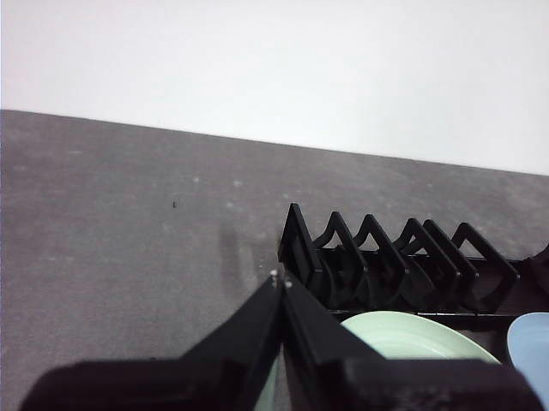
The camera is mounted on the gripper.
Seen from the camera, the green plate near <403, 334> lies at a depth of 40 cm.
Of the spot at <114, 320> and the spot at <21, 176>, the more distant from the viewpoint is the spot at <21, 176>.
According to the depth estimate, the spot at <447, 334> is 39 cm from the camera.
